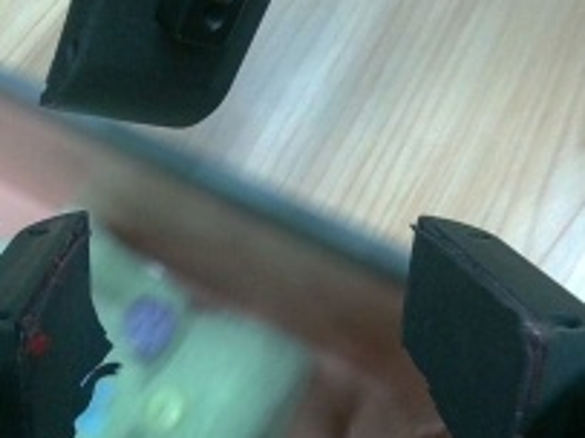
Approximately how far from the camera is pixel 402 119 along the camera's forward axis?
0.765 ft

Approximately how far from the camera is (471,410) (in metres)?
0.087

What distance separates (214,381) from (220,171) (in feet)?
0.193

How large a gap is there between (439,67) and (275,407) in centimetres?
14.4

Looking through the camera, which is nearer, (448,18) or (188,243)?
(188,243)

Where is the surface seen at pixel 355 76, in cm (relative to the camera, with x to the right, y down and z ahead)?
(2.2, -5.3, 24.1)

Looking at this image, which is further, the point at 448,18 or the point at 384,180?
the point at 448,18

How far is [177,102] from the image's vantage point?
0.074 m

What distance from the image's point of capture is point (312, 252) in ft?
0.430

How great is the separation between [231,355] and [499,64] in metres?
0.149

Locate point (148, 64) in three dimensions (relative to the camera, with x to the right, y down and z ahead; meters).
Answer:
(-0.016, -0.018, 0.070)

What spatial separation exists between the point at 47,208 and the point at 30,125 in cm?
7.1

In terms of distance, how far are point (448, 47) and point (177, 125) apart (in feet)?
0.604

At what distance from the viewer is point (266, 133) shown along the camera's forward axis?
234 millimetres

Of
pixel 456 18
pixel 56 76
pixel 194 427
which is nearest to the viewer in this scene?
pixel 56 76

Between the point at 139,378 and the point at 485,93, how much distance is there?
6.17 inches

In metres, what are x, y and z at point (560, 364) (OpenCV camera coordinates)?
(0.030, 0.017, 0.075)

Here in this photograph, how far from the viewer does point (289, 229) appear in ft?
0.420

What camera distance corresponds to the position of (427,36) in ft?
0.808

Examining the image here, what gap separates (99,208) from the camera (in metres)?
0.189

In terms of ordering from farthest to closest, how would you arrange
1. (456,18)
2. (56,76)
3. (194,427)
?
1. (456,18)
2. (194,427)
3. (56,76)

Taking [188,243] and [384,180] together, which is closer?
[188,243]

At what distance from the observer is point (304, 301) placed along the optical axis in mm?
165
